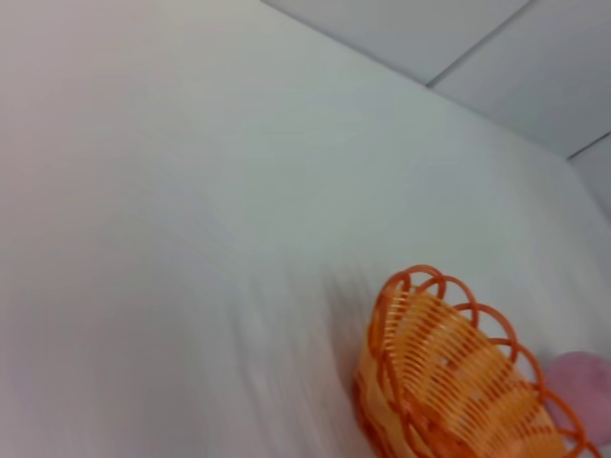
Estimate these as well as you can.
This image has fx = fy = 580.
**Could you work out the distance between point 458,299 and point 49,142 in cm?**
27.6 cm

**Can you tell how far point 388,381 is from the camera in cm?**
That's 24.9 cm.

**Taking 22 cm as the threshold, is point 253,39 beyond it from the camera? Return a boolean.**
True

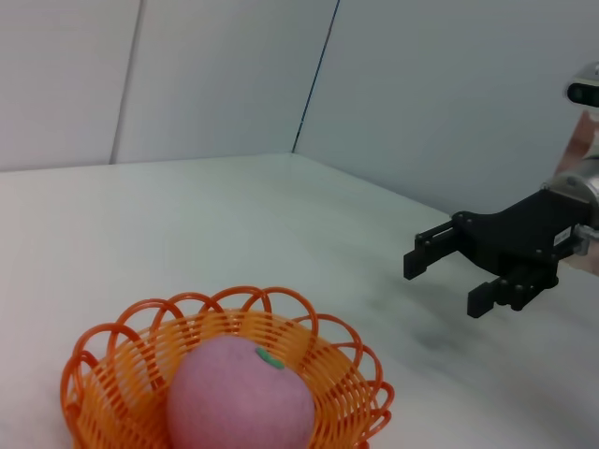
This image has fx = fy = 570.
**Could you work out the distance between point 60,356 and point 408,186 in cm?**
63.4 cm

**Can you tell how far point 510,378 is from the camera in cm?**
That's 40.9 cm.

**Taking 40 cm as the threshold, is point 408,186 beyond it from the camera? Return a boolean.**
True

